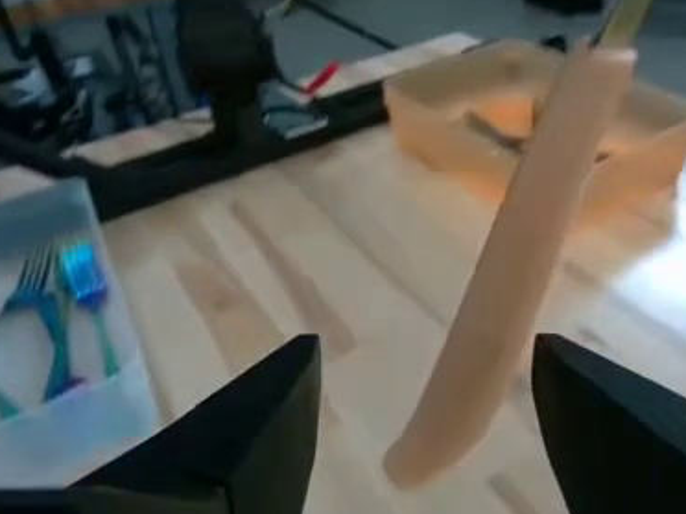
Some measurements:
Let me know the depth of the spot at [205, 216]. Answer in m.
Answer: Roughly 0.574 m
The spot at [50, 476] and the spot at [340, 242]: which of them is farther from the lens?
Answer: The spot at [340, 242]
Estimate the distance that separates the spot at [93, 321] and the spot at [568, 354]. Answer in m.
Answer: Roughly 0.443 m
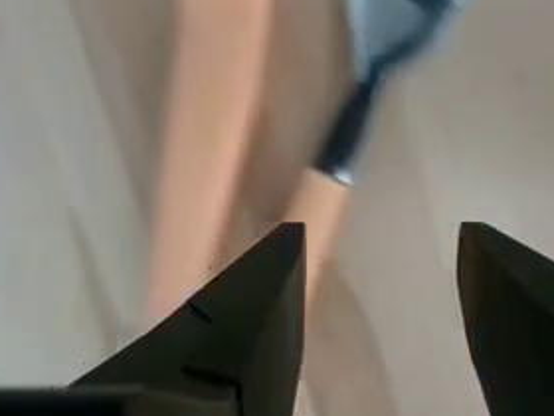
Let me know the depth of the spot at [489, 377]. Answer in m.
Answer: Roughly 0.092 m
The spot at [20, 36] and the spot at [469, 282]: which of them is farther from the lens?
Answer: The spot at [20, 36]
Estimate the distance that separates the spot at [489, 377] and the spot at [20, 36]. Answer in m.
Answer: Roughly 0.129 m
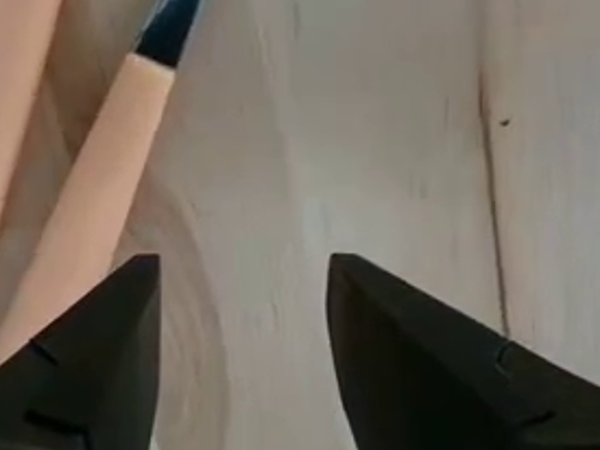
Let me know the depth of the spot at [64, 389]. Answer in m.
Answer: Roughly 0.064 m
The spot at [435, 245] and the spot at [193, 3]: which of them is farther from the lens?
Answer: The spot at [435, 245]
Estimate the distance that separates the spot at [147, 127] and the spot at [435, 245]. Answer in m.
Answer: Roughly 0.064 m
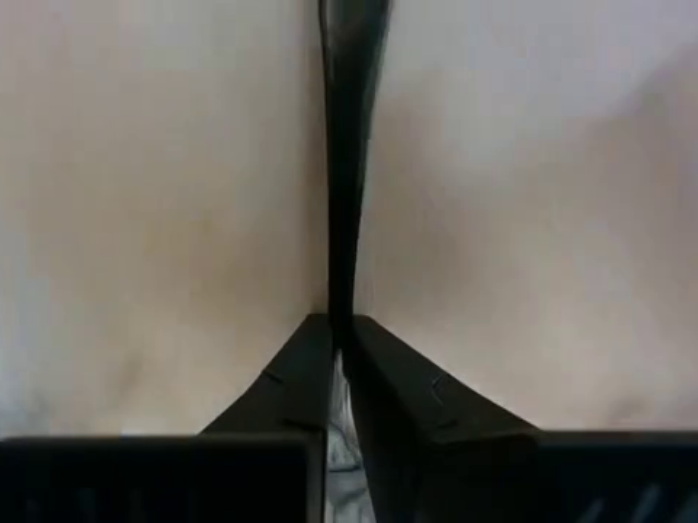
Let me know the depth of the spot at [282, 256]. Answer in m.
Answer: Roughly 0.106 m
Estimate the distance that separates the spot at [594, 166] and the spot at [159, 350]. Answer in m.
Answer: Roughly 0.106 m
